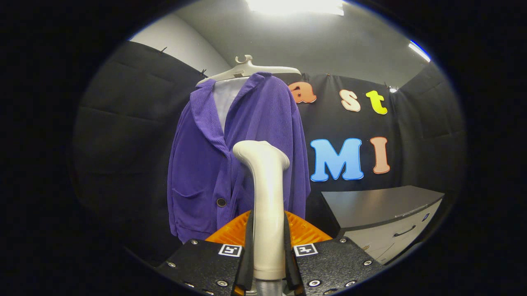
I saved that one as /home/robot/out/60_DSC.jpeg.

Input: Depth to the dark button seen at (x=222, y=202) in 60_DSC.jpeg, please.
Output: 25.0 cm
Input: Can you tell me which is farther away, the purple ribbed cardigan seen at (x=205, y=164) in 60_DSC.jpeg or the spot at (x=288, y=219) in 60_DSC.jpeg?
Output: the purple ribbed cardigan seen at (x=205, y=164) in 60_DSC.jpeg
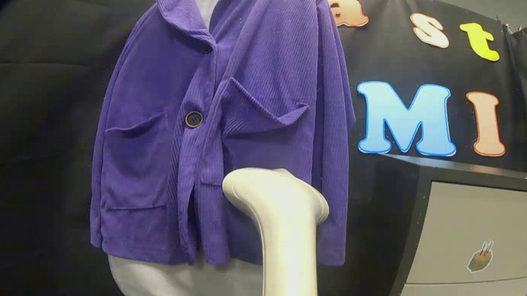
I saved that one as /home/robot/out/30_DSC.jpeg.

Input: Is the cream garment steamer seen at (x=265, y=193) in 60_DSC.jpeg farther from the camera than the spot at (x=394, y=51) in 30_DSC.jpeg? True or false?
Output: false
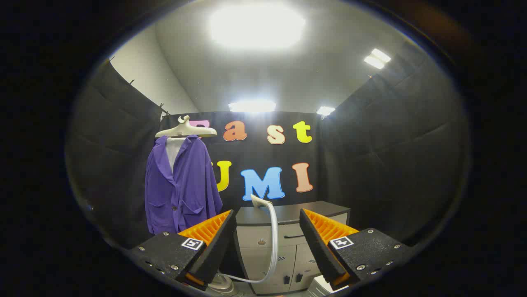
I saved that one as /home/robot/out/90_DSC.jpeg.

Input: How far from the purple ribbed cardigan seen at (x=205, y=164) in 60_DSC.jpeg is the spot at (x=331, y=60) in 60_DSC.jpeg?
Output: 302.9 cm
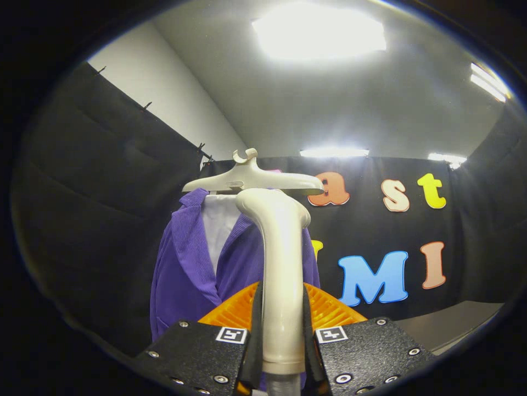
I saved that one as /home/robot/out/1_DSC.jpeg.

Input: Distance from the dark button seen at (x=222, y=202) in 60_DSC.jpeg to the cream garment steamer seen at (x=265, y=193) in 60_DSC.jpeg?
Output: 17.0 cm
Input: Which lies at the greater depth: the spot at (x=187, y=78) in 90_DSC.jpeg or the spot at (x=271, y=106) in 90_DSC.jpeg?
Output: the spot at (x=271, y=106) in 90_DSC.jpeg
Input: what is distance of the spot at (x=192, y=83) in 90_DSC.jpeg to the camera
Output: 226.4 cm
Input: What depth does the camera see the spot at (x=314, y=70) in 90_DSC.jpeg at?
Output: 205.4 cm
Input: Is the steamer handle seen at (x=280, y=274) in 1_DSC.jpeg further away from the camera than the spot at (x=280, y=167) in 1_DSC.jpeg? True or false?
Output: false
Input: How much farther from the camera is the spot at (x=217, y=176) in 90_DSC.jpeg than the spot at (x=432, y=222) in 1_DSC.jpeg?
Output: 45.4 cm
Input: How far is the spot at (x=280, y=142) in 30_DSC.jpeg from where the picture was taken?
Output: 26.7 cm
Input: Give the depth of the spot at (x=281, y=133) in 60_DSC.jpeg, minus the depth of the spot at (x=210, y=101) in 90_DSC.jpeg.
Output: -283.1 cm
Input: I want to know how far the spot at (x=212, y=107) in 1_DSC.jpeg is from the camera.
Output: 215.0 cm
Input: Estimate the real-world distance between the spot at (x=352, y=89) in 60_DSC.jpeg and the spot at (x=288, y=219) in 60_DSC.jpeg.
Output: 120.3 cm
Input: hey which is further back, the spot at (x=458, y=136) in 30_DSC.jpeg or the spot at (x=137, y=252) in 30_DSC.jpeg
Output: the spot at (x=458, y=136) in 30_DSC.jpeg
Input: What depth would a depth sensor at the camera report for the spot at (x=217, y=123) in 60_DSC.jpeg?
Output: 31.0 cm
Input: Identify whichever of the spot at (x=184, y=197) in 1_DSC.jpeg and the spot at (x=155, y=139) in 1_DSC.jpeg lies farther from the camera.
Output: the spot at (x=155, y=139) in 1_DSC.jpeg
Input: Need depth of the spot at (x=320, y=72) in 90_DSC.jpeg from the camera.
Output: 211.3 cm
